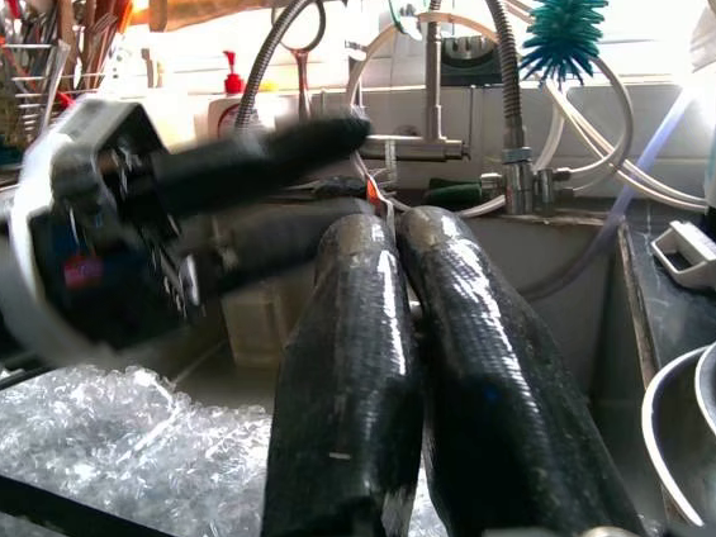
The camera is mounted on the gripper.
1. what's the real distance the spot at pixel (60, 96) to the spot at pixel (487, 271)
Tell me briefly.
roughly 783 mm
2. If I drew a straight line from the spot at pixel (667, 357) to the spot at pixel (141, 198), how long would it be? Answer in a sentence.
I get 264 mm.
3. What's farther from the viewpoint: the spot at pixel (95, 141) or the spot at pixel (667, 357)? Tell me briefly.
The spot at pixel (667, 357), I'd say.
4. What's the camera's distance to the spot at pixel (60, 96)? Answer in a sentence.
I'd estimate 684 mm.
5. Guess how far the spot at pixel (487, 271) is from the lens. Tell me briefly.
Maybe 71 mm.
